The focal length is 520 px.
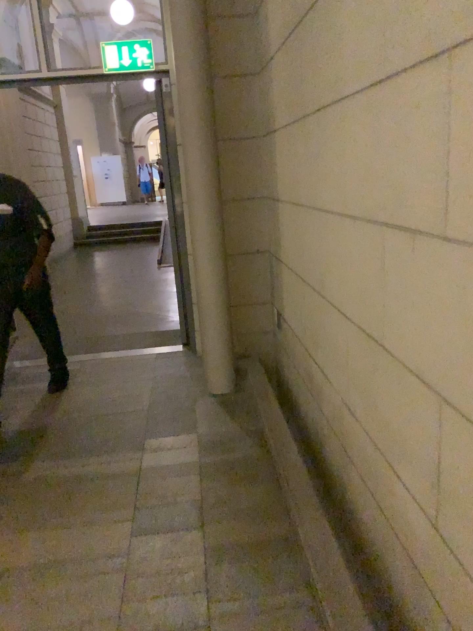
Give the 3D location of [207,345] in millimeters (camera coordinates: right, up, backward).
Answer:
(-184, -236, -3375)

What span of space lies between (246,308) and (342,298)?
191 centimetres

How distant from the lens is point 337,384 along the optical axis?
2305 mm

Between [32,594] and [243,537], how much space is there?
0.81m

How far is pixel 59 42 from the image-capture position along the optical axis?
12.2ft

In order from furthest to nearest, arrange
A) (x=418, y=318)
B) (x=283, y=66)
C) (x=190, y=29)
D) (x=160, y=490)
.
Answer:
(x=190, y=29) → (x=283, y=66) → (x=160, y=490) → (x=418, y=318)

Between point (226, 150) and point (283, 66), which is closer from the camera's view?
point (283, 66)

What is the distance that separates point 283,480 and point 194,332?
1.36 metres

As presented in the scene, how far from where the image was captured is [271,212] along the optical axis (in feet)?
11.5

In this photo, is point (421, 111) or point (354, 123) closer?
point (421, 111)

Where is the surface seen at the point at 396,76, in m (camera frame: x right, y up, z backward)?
(0.43, 0.61, -1.38)

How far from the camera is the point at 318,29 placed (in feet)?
6.63

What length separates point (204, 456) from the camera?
2.74 metres

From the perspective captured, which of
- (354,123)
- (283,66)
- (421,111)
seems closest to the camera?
(421,111)

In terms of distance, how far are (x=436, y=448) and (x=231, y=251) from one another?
8.84 ft

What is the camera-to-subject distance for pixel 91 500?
2.42m

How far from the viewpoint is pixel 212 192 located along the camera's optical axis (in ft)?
10.4

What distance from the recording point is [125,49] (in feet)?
12.3

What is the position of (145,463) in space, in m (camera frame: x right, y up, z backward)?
(-0.47, -0.80, -2.70)

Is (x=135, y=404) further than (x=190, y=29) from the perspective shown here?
Yes

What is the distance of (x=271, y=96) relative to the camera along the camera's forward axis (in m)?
3.07

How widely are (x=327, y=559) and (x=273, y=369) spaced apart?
2163 millimetres

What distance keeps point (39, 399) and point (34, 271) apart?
903 mm
